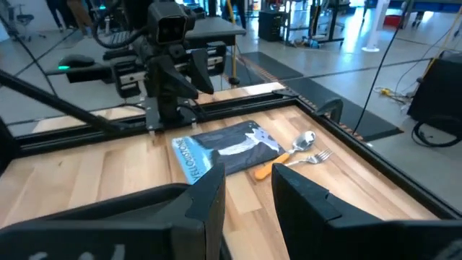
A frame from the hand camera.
[INFO] forward gap from fingertips along the tool axis to the spoon at pixel [303, 139] (centimeters): 37.8
[INFO] fingertips to the dark blue packet at pixel [224, 152] (centimeters): 39.5
[INFO] the fork at pixel [317, 157] forward offset from fingertips along the tool axis (centimeters): 34.1
